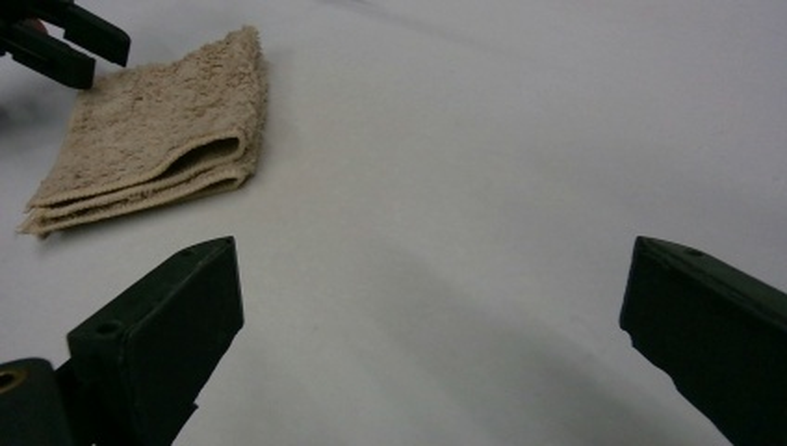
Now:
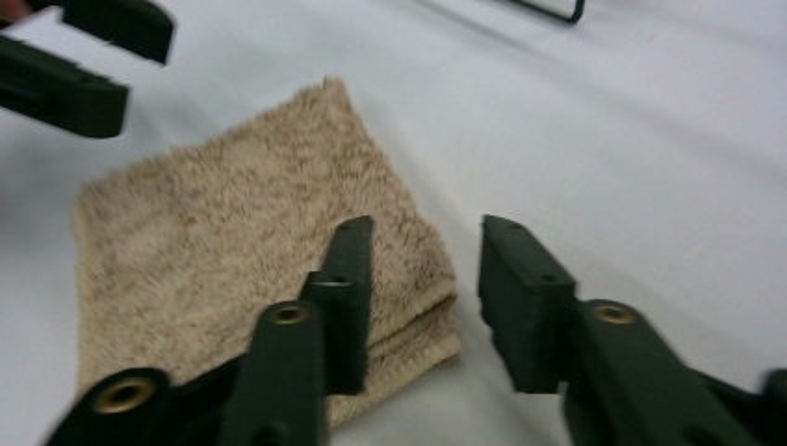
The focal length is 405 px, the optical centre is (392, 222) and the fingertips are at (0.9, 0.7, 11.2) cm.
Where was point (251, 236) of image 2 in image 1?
[167, 111]
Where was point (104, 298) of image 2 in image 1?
[78, 132]
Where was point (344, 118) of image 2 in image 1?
[239, 50]
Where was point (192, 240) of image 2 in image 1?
[135, 108]
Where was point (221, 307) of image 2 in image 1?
[134, 141]
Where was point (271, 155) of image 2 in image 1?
[197, 67]
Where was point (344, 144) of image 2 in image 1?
[234, 65]
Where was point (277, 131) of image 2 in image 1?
[207, 55]
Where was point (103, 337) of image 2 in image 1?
[71, 151]
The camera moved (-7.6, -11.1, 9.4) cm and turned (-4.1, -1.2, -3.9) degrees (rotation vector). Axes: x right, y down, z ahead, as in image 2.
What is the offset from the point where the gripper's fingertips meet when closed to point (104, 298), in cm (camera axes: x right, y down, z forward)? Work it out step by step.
In image 1: (78, 132)
Lens distortion: small
Without the rotation = (78, 132) rotated by (4.1, 1.2, 3.9) degrees = (93, 82)
Parallax in y = 82 - 298 = -216 px
Pixels from centre = 82 - 222 = -140 px
Depth = (focal length × move down - pixels from centre × move ahead) / parallax = (405 × (-11.1) - (-140) × 9.4) / (-216) = (-4495.5 - (-1316)) / (-216) = -3179.5 / (-216) = 14.7 cm
Right of the camera ≈ -10.6 cm
Down from the camera ≈ 2.8 cm
From the fingertips = (right, down, depth) - fingertips = (-10.6, 2.8, 14.7) - (0.9, 0.7, 11.2) = (-11.5, 2.1, 3.5) cm
Between the fingers? no
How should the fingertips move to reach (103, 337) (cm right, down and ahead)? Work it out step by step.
In image 1: (71, 151)
Lens distortion: small
Without the rotation = (71, 151) rotated by (4.1, 1.2, 3.9) degrees = (86, 101)
Parallax in y = 101 - 337 = -236 px
Pixels from centre = 101 - 222 = -121 px
Depth = (focal length × move down - pixels from centre × move ahead) / parallax = (405 × (-11.1) - (-121) × 9.4) / (-236) = (-4495.5 - (-1137.4)) / (-236) = -3358.1 / (-236) = 14.2 cm
Right of the camera ≈ -10.3 cm
Down from the camera ≈ 4.1 cm
From the fingertips = (right, down, depth) - fingertips = (-10.3, 4.1, 14.2) - (0.9, 0.7, 11.2) = (-11.2, 3.4, 3.0) cm
Between the fingers? no
